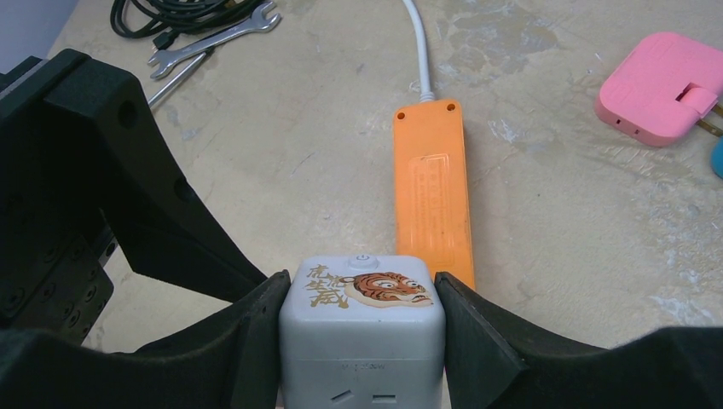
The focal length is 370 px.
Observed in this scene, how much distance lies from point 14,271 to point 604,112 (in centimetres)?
30.4

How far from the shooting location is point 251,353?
89 millimetres

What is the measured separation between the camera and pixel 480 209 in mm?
267

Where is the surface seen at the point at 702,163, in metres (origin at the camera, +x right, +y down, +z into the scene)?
(0.209, -0.029, 0.228)

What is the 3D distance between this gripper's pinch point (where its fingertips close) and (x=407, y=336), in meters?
0.037

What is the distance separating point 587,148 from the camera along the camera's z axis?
0.252 metres

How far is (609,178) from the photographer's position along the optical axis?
0.244 metres

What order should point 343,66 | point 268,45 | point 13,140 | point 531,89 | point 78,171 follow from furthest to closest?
1. point 268,45
2. point 343,66
3. point 531,89
4. point 78,171
5. point 13,140

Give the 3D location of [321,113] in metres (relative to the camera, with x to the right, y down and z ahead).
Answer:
(-0.042, -0.086, 0.333)

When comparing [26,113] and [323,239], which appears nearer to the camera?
[26,113]

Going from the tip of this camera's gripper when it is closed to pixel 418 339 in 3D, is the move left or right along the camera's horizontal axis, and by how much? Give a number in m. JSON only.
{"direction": "right", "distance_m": 0.018}

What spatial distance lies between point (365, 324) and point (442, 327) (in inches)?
0.98

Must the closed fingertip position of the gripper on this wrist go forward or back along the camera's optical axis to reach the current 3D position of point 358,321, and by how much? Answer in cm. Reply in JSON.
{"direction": "back", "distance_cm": 3.1}

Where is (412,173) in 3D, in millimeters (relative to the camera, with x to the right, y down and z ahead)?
(31, -25, 258)

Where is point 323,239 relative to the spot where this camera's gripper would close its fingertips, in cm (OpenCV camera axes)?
(-3.4, -0.1, 15.4)

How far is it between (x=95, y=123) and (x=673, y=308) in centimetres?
29.0

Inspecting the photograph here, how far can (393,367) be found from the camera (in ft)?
0.394

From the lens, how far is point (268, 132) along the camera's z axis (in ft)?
1.140

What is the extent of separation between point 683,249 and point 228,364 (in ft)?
0.865

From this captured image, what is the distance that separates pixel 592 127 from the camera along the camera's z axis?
0.835 feet

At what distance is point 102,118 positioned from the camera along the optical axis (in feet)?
0.308

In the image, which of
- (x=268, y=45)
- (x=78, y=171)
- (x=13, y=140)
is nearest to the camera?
(x=13, y=140)

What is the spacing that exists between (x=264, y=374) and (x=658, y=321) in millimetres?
233

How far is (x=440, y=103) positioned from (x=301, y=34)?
0.599 ft

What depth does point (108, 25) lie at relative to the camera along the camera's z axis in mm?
478

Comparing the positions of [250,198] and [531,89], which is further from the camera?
[250,198]

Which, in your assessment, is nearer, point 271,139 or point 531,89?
point 531,89
